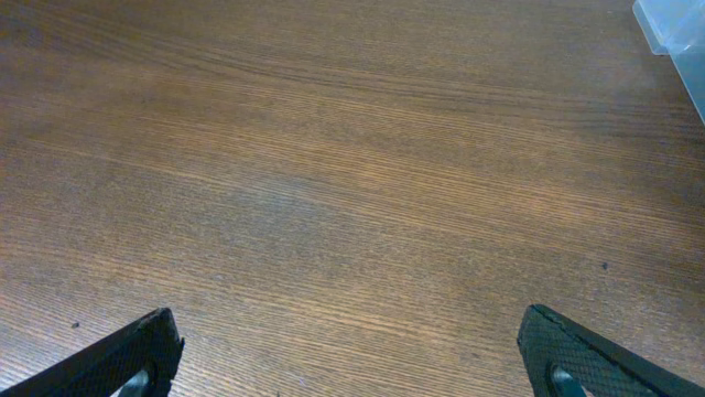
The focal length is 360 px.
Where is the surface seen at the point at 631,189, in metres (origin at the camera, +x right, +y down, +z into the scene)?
(0.189, -0.007, 0.241)

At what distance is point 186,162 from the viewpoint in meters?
0.270

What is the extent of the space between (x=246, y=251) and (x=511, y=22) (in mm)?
302

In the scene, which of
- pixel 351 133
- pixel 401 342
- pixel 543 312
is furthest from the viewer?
pixel 351 133

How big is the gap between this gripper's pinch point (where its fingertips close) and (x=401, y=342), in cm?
12.3

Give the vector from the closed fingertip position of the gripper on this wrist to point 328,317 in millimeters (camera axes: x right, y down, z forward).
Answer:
(-14, 36, 118)

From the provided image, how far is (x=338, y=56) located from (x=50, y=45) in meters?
0.283

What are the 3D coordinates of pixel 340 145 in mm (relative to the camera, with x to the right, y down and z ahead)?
(-10, -41, 270)

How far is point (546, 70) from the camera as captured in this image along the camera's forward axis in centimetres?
29.4

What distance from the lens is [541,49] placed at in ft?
1.000

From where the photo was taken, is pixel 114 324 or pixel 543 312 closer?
pixel 543 312

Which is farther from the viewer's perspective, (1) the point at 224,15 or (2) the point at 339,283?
(1) the point at 224,15

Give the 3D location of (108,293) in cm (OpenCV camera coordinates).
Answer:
(-15.8, 6.0, 22.7)

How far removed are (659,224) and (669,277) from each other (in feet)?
0.115

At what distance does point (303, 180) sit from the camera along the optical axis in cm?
25.8

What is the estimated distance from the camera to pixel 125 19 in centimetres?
35.5

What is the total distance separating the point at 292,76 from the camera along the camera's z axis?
1.003 ft

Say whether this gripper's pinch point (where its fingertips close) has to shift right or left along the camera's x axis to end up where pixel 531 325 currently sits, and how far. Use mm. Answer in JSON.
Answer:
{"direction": "right", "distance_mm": 46}

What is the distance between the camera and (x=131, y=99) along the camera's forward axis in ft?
0.996

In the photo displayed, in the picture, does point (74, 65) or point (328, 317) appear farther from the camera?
point (74, 65)

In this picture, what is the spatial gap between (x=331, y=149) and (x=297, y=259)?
87 millimetres

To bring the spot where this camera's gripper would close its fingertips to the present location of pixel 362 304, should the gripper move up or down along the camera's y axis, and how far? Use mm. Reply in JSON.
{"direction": "down", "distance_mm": 30}

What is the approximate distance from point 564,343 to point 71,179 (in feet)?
1.077

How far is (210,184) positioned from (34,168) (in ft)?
0.480

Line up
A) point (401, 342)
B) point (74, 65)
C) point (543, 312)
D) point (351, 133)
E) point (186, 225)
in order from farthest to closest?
1. point (74, 65)
2. point (351, 133)
3. point (186, 225)
4. point (401, 342)
5. point (543, 312)

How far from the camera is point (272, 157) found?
10.58 inches

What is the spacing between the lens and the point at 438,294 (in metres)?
0.216
